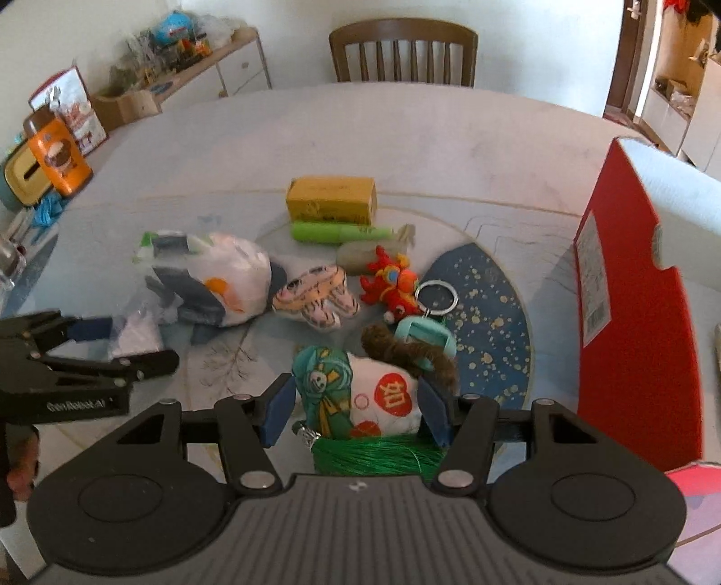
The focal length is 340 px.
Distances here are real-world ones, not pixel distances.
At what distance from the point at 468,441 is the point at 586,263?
20.8cm

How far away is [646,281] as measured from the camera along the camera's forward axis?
0.394ft

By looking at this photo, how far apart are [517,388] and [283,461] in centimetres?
14.7

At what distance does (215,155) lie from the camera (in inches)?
15.29

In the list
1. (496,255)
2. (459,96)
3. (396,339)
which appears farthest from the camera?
(459,96)

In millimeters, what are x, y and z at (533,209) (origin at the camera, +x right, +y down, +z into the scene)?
(162, -84, 272)

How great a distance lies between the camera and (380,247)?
9.07 inches

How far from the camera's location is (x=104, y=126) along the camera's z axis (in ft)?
1.917

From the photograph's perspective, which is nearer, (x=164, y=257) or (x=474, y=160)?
(x=164, y=257)

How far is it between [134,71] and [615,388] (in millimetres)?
1203

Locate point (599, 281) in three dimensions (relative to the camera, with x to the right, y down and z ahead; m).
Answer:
(0.158, -0.012, 0.178)

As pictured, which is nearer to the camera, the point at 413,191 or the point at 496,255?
the point at 496,255

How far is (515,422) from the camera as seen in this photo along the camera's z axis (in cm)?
8.2

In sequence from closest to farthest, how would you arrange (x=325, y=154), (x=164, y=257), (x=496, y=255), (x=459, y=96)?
(x=164, y=257)
(x=496, y=255)
(x=325, y=154)
(x=459, y=96)

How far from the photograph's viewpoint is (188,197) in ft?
1.120

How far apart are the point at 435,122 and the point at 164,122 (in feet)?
1.709

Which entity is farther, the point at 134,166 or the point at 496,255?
the point at 134,166

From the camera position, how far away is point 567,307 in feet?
0.695

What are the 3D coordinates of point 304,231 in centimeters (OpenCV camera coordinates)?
(-4.2, -5.4, 26.2)

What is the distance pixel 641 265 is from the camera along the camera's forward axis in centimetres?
12.7

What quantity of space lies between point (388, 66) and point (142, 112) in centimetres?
74.9

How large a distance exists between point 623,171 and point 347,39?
38.24 inches

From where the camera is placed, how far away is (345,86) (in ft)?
1.523
